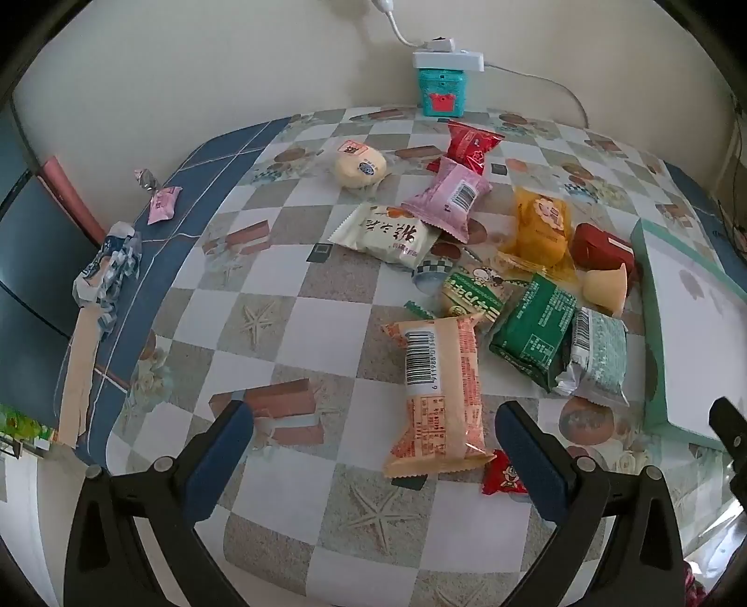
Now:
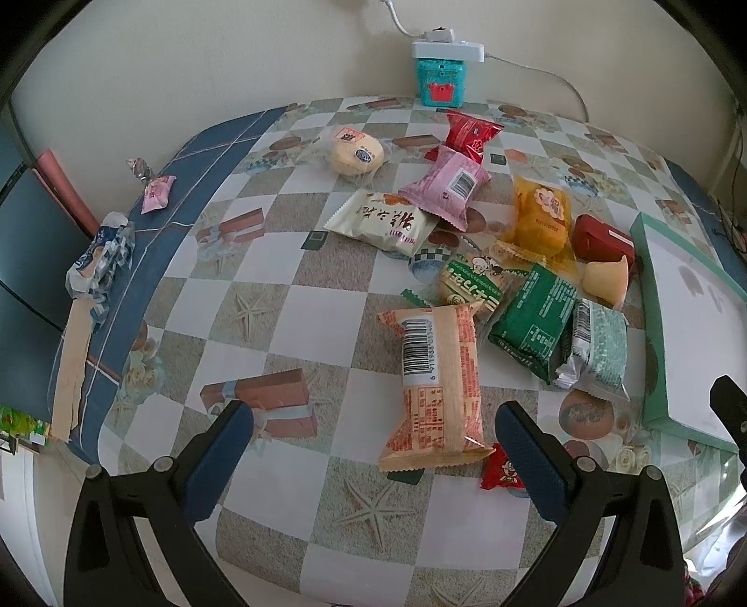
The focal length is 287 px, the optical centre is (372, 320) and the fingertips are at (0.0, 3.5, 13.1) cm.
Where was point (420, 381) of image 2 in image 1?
[422, 390]
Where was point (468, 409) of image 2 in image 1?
[469, 417]
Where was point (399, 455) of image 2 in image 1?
[403, 462]
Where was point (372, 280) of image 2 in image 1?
[376, 292]
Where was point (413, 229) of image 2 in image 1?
[416, 241]
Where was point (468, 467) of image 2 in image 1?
[470, 473]
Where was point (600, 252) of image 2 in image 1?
[599, 260]
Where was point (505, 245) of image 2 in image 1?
[505, 256]
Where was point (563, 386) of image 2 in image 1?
[563, 393]
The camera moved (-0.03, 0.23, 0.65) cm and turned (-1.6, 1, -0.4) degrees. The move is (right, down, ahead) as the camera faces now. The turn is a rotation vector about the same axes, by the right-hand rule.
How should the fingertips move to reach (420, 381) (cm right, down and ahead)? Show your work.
Same point in image 1: (422, 390)
Lens distortion: small
Without the rotation = (422, 390) rotated by (1.6, -1, 0.4) degrees = (416, 382)
Parallax in x = 416 - 420 = -4 px, too small to triangulate
Depth ≈ 14.5 cm
Right of the camera = (x - centre x) × depth / focal length = (420 - 372) × 14.5 / 287 = 2.4 cm
Down from the camera = (y - centre y) × depth / focal length = (381 - 320) × 14.5 / 287 = 3.1 cm
Offset = (right, down, depth) - fingertips = (2.4, 3.1, 14.5) - (0.0, 3.5, 13.1) = (2.4, -0.4, 1.4) cm
Between the fingers? maybe
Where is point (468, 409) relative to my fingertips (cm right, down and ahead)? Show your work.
Same point in image 1: (469, 417)
Lens distortion: small
Without the rotation = (469, 417) rotated by (1.6, -1, 0.4) degrees = (462, 408)
Parallax in x = 462 - 468 = -6 px, too small to triangulate
Depth ≈ 14.1 cm
Right of the camera ≈ 5.1 cm
Down from the camera ≈ 4.7 cm
Offset = (right, down, depth) - fingertips = (5.1, 4.7, 14.1) - (0.0, 3.5, 13.1) = (5.1, 1.2, 1.0) cm
Between the fingers? no
